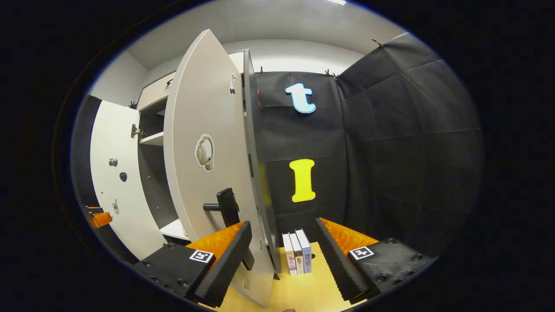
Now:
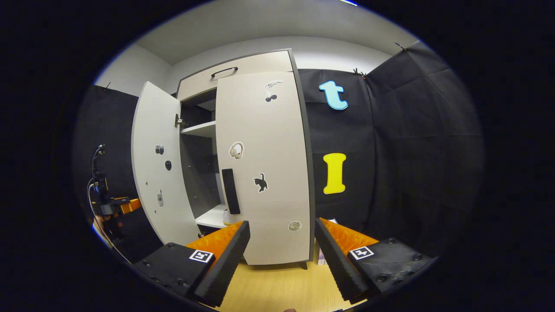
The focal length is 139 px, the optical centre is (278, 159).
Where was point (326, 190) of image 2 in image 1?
[294, 198]
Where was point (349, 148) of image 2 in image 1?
[318, 154]
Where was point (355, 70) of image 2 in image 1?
[327, 71]
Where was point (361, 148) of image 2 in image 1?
[331, 153]
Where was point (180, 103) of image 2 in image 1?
[138, 112]
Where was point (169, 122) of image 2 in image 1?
[124, 133]
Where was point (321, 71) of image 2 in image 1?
[289, 73]
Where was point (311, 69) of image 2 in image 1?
[279, 72]
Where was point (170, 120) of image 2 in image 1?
[125, 131]
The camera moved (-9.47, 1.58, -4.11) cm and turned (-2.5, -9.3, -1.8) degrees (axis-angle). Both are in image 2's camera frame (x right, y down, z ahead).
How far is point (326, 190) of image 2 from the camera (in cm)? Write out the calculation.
Same point in image 1: (294, 198)
Lens distortion: too large to triangulate
Depth ≈ 91.7 cm
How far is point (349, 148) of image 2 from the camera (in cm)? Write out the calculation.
Same point in image 1: (318, 154)
Lens distortion: too large to triangulate
Depth ≈ 88.9 cm
